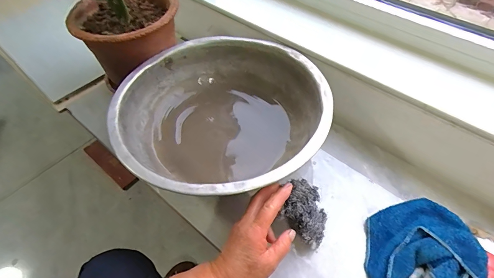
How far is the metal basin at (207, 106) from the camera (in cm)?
55.0
